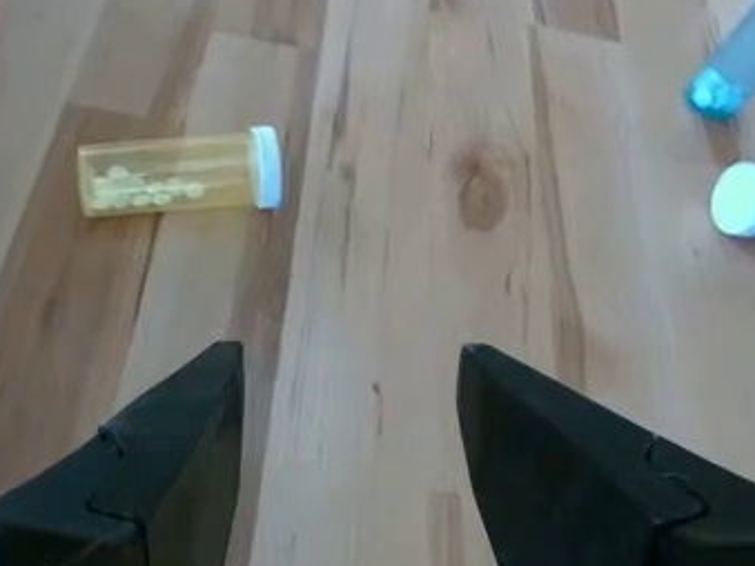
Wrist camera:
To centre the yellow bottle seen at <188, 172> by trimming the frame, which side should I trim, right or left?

right

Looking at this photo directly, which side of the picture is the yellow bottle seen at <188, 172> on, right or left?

left

